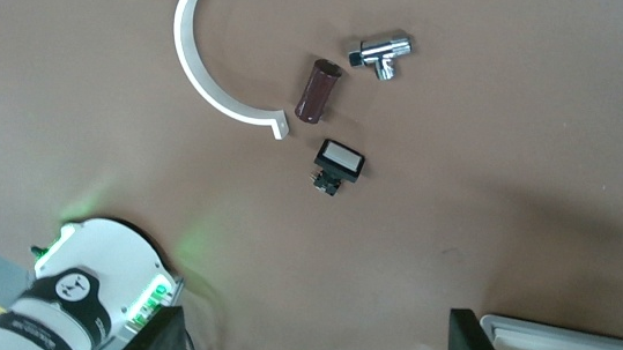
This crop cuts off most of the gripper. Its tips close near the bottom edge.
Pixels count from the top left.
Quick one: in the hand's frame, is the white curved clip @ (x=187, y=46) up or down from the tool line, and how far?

0.157 m up

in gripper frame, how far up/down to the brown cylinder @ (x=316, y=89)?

0.111 m up

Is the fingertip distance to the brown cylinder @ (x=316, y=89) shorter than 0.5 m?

Yes

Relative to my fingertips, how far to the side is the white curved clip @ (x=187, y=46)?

0.153 m left

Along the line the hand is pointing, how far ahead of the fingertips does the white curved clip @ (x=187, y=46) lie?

0.314 m

